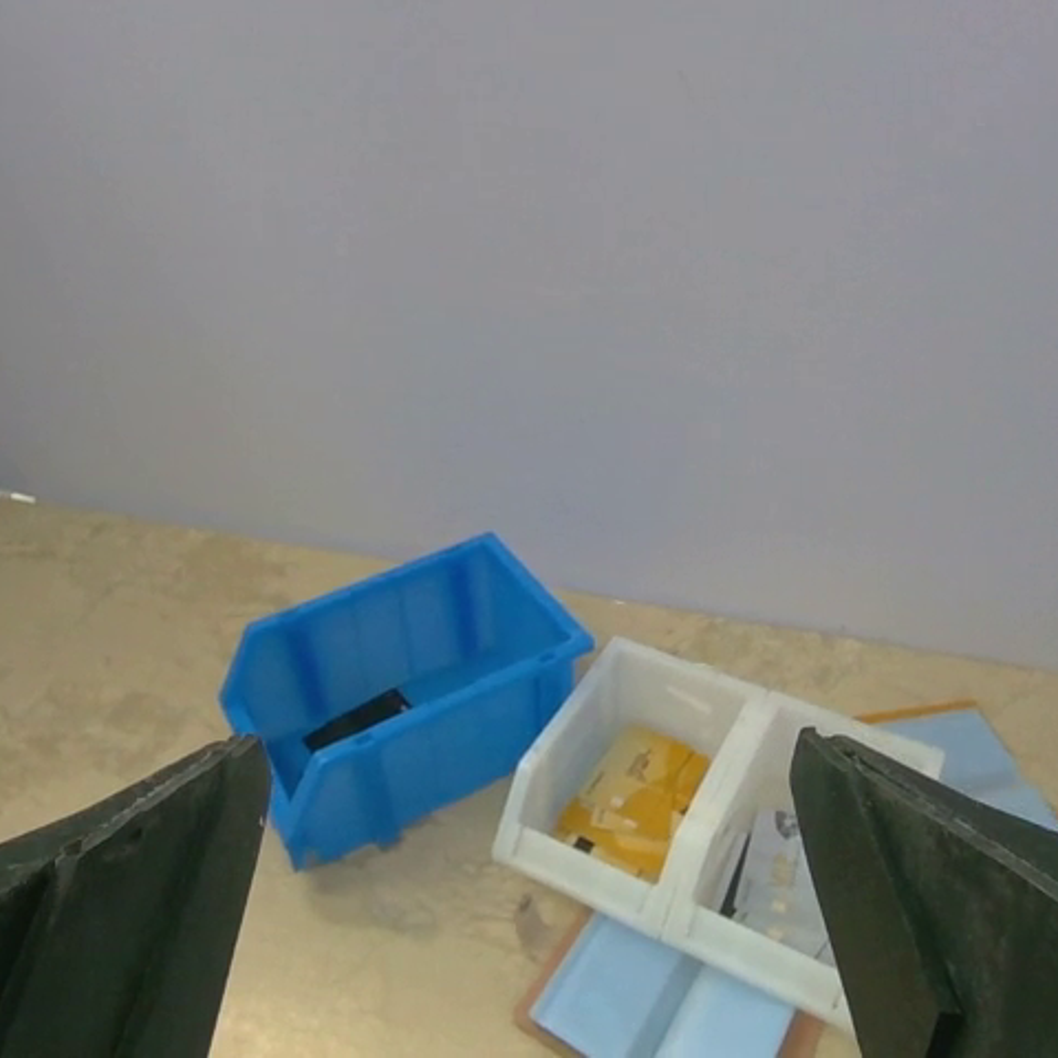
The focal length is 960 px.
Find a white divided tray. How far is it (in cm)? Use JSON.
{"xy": [646, 688], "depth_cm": 70.9}
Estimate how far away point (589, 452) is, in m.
0.794
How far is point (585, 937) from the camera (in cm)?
59.7
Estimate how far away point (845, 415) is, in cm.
70.7
